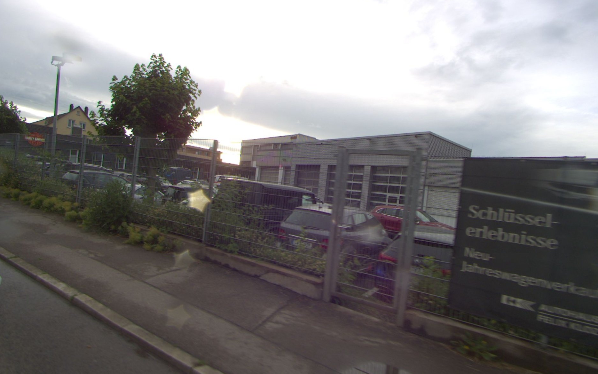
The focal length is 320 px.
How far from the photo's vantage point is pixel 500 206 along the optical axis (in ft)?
11.3

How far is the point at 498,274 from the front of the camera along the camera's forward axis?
3.40 metres

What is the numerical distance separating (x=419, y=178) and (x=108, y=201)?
643 cm

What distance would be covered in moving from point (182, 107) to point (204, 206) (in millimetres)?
6193

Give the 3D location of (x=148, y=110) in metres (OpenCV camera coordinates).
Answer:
(-4.72, -2.30, 9.96)

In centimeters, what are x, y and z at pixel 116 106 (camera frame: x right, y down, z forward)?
(-604, -255, 1047)

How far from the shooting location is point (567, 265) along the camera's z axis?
3.10 m

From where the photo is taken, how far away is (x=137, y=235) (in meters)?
6.27

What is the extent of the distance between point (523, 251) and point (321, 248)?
3.02m

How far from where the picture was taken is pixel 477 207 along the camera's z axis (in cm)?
355

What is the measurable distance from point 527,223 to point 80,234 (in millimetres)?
7785

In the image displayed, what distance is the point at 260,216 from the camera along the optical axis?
6097mm

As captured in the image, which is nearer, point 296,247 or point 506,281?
point 506,281

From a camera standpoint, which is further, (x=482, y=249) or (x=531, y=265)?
(x=482, y=249)

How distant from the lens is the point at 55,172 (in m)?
9.53

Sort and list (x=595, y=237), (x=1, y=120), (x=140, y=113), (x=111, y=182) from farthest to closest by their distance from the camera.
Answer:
1. (x=1, y=120)
2. (x=140, y=113)
3. (x=111, y=182)
4. (x=595, y=237)

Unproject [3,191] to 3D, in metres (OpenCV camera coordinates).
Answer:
(-10.31, 0.16, 10.95)

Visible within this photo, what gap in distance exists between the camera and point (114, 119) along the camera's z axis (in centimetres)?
1065

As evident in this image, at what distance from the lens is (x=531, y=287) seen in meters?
3.20

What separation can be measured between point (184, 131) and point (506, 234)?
9880 millimetres

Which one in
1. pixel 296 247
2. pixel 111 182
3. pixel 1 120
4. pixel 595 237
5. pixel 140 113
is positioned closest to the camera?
pixel 595 237

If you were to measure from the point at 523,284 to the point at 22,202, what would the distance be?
12.7m

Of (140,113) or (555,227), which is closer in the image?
(555,227)
